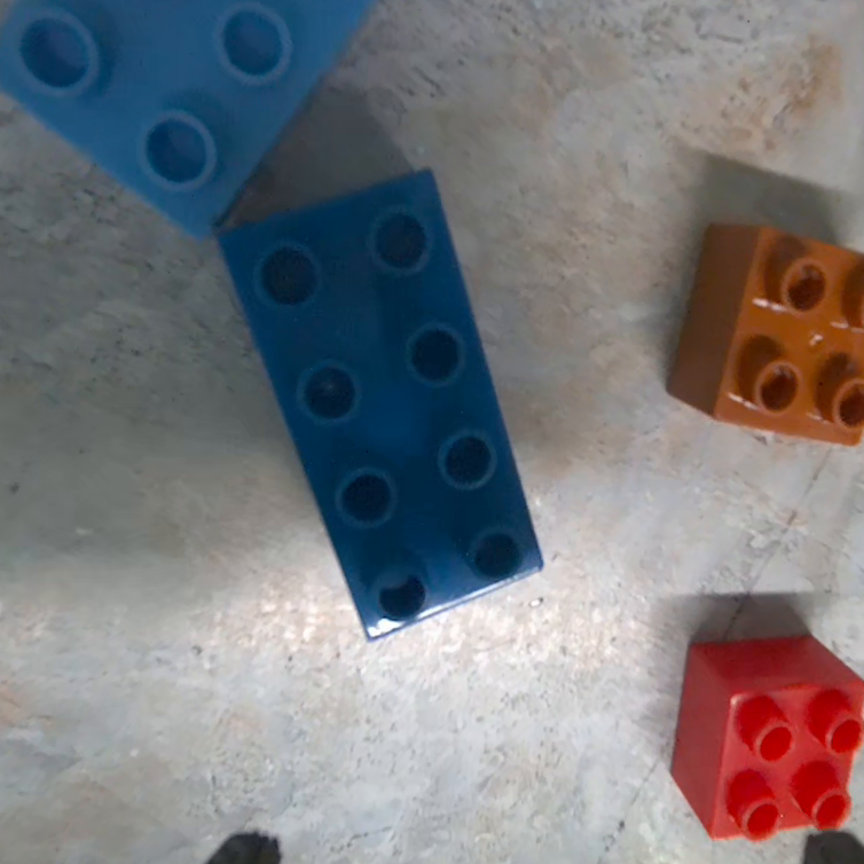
Input: Would the orange square at (x=799, y=306) be in the half of this photo touching the neighbouring image if the neighbour went on the right?
Options: yes | no
Output: yes
Input: To set a cup at the far right of the pair in the image, next to which object should it go, the orange square at (x=799, y=306) or the dark blue brick at (x=348, y=282)?
Options: the orange square | the dark blue brick
Output: the orange square
